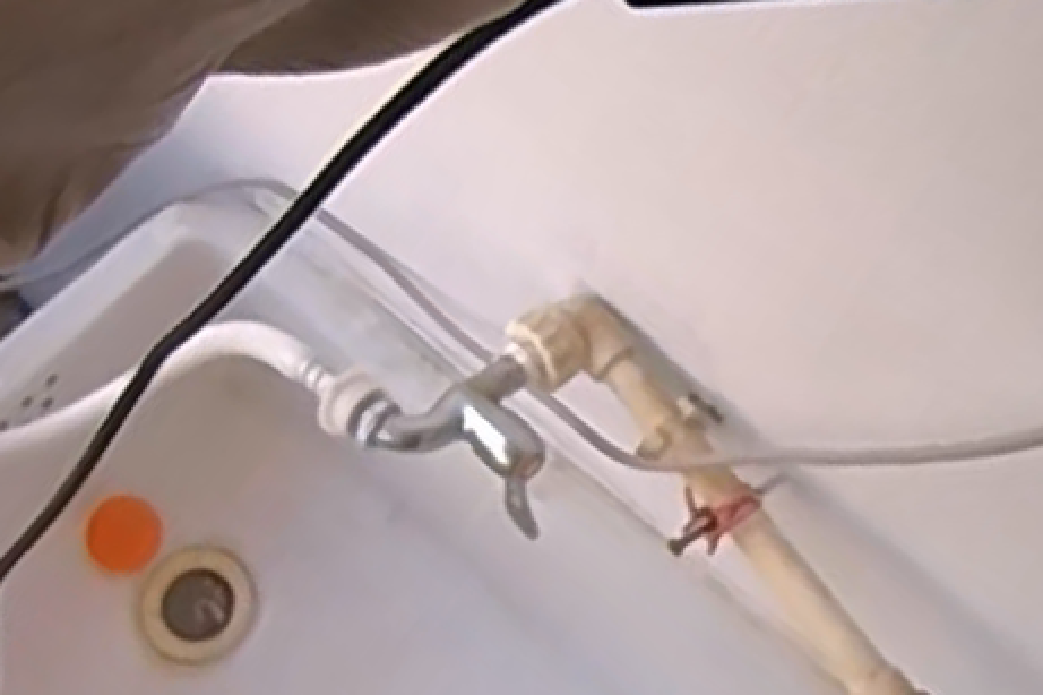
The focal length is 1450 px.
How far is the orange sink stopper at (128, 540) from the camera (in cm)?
106.0
